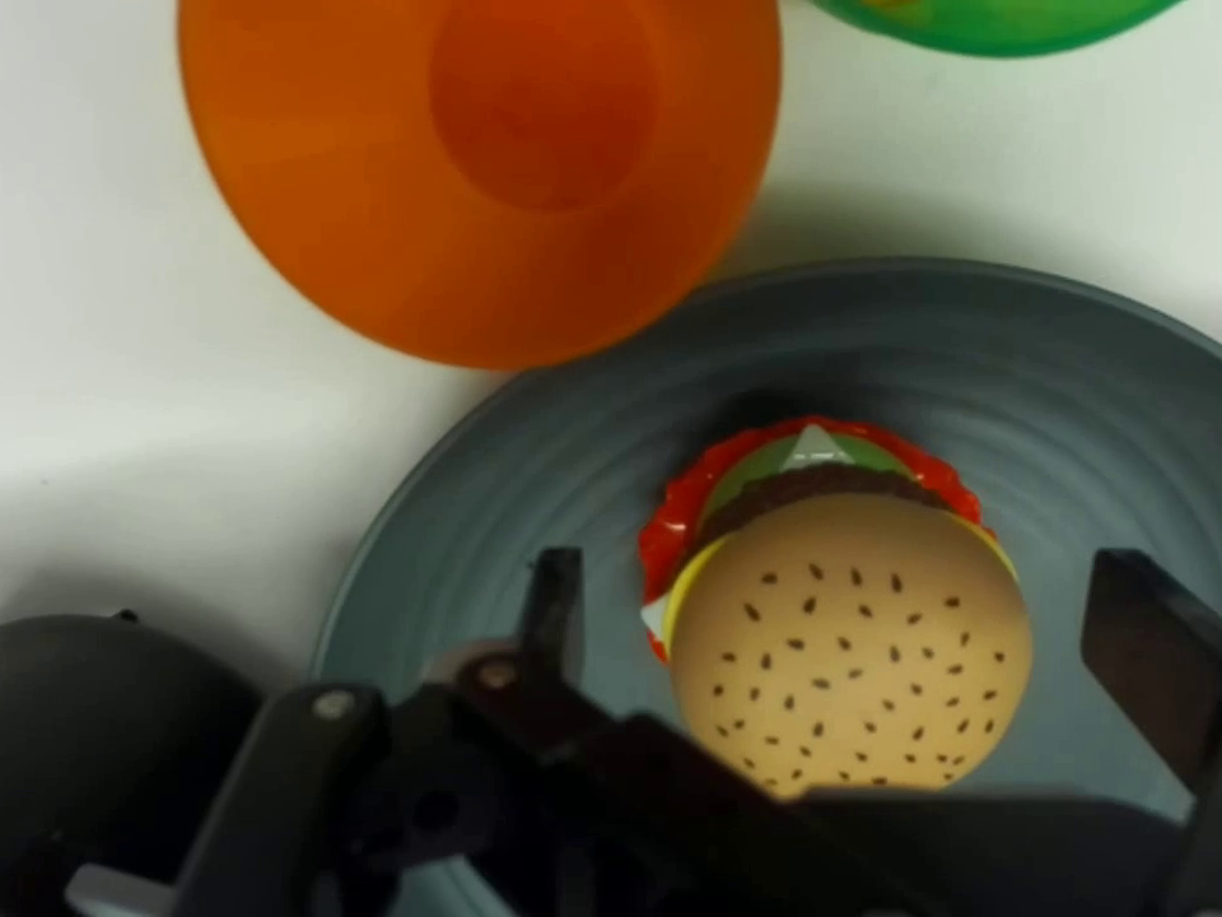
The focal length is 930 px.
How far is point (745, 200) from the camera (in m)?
0.126
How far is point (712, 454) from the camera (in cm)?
20.0
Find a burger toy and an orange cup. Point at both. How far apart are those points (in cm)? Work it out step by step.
Burger toy: at (850, 650), depth ≈ 16.1 cm
Orange cup: at (341, 231), depth ≈ 14.6 cm
Gap in the image plane ≈ 10.7 cm
Depth gap = 16.1 - 14.6 = 1.5 cm
Distance = √(gap in the image plane² + depth gap²) = √(10.7² + 1.5²) = 10.8 cm
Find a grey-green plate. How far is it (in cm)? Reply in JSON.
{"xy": [1155, 420], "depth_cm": 20.3}
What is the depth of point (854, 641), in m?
0.161
